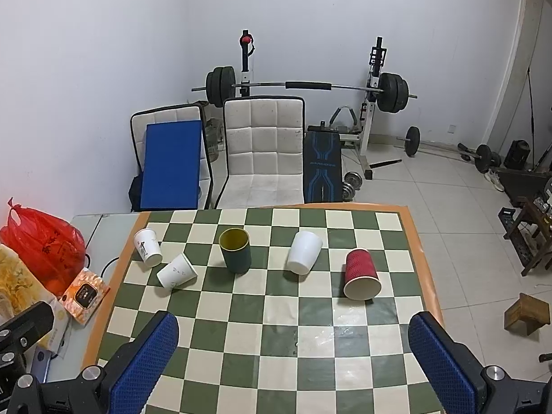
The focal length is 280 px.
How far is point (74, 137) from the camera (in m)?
0.771
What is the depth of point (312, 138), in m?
2.173
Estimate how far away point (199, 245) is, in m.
0.755
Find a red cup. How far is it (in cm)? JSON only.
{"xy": [361, 274], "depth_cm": 60.8}
